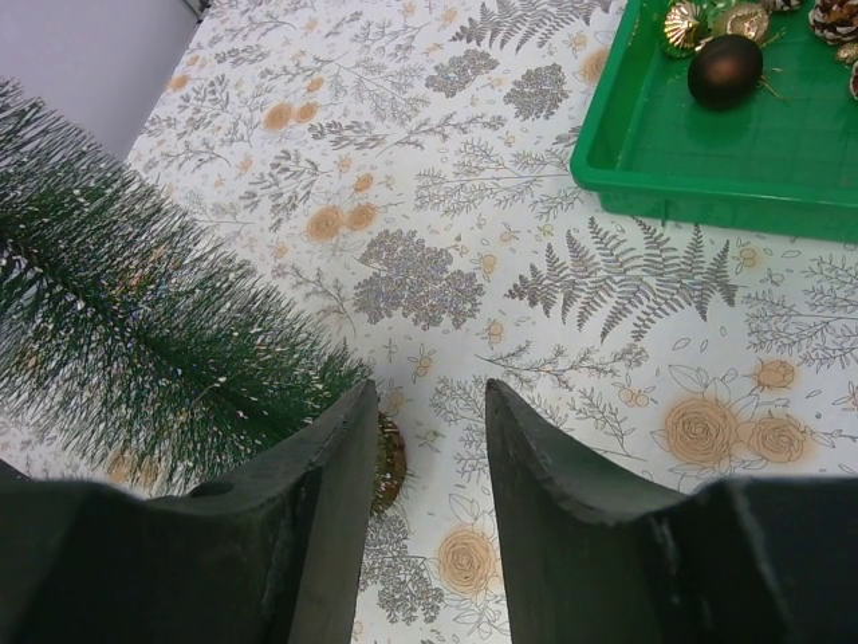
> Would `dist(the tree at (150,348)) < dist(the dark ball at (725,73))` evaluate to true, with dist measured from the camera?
Yes
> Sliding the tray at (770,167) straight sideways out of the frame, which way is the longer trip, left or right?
Left
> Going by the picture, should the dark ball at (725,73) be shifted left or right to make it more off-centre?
Right
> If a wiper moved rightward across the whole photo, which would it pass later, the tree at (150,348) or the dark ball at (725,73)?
The dark ball
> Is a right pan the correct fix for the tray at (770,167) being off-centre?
Yes
